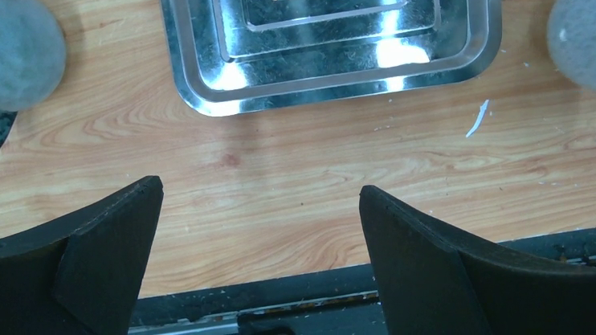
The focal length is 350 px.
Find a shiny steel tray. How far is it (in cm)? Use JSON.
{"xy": [304, 26], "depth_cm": 28.0}
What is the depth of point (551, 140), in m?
0.281
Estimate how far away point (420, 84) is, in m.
0.274
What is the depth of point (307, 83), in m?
0.286
